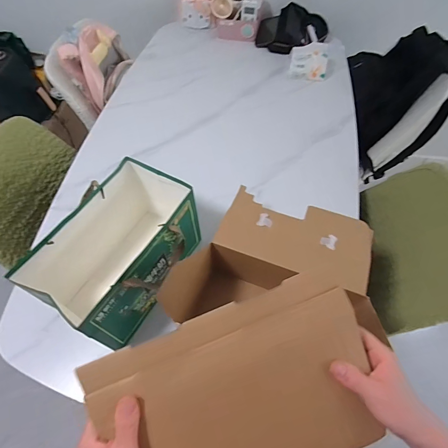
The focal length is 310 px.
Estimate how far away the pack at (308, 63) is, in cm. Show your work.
Edges: (290, 60), (328, 60)
Real span ≈ 12.7 cm
Apparent span = 328 - 290 = 38 px
Depth = focal length · real span / apparent span = 310 · 12.7 / 38 = 103.6 cm
